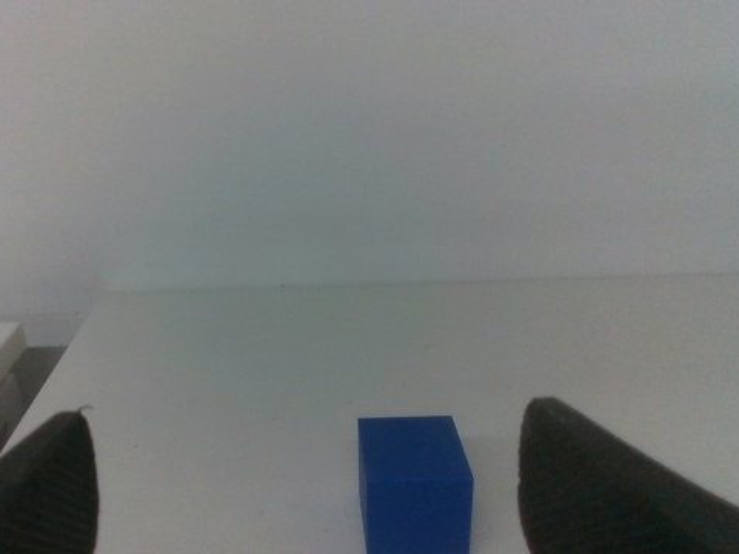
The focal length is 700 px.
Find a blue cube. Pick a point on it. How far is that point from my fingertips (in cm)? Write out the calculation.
Where the fingertips would meet: at (307, 458), depth ≈ 11.9 cm
Blue cube: at (416, 476), depth ≈ 31.8 cm
Forward = object depth - fingertip depth = 31.8 - 11.9 = 19.9 cm
Right of the fingertips ≈ 5.6 cm
Down from the fingertips ≈ 5.9 cm
Distance = sqrt(forward^2 + right^2 + down^2) = sqrt(19.9^2 + 5.6^2 + 5.9^2) = 21.5 cm
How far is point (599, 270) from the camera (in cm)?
62.8
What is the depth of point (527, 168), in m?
0.59
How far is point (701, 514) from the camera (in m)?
0.08
